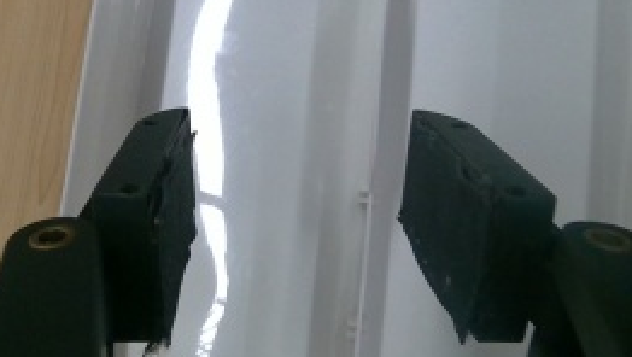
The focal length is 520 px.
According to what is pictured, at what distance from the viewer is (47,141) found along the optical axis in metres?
0.28

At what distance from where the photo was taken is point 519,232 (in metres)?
0.08

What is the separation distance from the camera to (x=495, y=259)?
0.267ft

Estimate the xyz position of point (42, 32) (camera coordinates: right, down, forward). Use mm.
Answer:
(-162, -86, 291)

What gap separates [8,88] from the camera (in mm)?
290

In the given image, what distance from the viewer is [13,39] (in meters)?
0.29

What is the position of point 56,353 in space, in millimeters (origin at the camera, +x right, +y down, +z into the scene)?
(-27, 18, 52)

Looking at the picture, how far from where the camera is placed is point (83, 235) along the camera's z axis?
2.82 inches

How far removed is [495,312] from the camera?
3.34 inches

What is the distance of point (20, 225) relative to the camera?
0.28 meters

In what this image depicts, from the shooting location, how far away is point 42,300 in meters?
0.06

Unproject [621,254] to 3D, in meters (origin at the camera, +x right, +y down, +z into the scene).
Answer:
(0.041, 0.010, 0.074)
